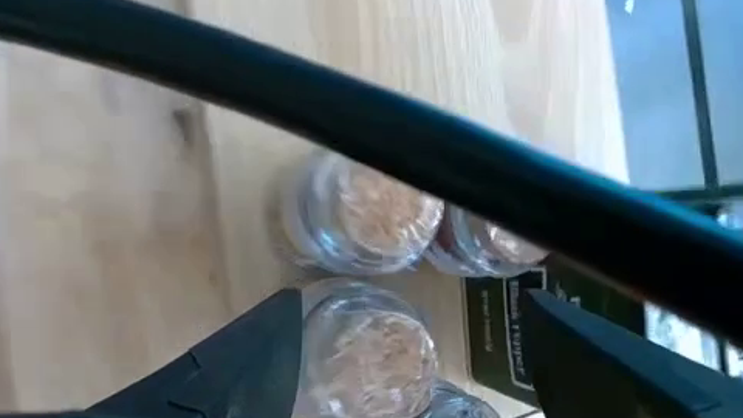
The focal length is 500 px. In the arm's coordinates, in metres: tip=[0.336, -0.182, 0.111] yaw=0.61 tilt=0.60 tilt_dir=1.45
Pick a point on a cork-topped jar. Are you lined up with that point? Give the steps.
Cork-topped jar: at (355, 223)
Spot straight below the gripper: (375, 301)
Error right in the image ≈ -0.005 m
Error up in the image ≈ 0.019 m
Image right, in the arm's axes = (cos(yaw), sin(yaw)) = (cos(0.61), sin(0.61)) = (0.820, 0.573)
Image up, in the arm's axes = (-sin(yaw), cos(yaw)) = (-0.573, 0.820)
Move = error right × image right + error up × image up = -0.005 × (0.820, 0.573) + 0.019 × (-0.573, 0.820) = (-0.015, 0.013) m
Goal = tip + move = (0.336, -0.182) + (-0.015, 0.013) = (0.321, -0.169) m
Length of the move = √((-0.015)² + 0.013²) = 0.01985 m
Lined up (within 0.02 m)? 0.01985 < 0.02, so yes
